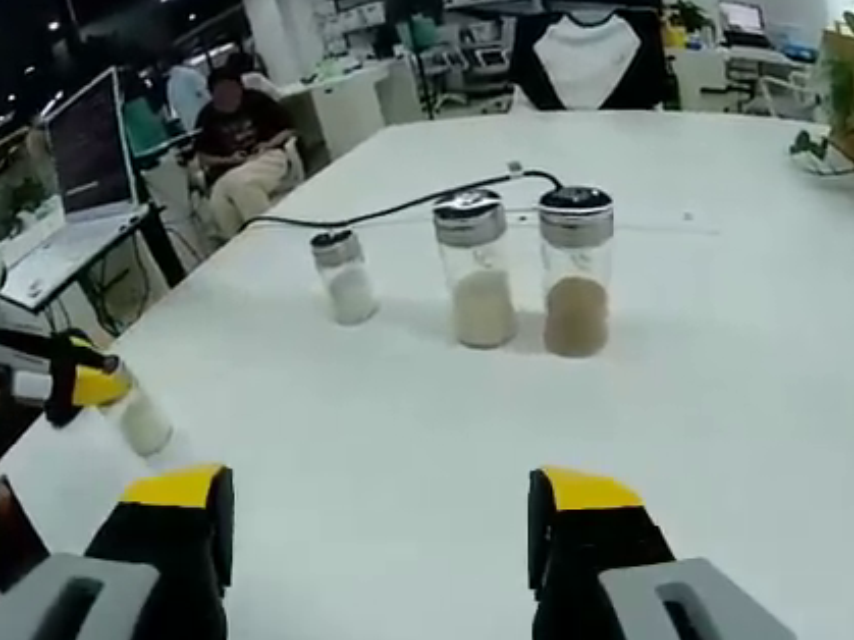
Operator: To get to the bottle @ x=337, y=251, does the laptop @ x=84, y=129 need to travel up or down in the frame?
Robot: down
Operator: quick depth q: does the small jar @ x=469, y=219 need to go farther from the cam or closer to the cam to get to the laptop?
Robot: farther
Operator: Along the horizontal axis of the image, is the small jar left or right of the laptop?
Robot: right
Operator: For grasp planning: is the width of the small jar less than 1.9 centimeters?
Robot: no
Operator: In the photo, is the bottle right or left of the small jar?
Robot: left
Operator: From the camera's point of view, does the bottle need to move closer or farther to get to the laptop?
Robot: farther
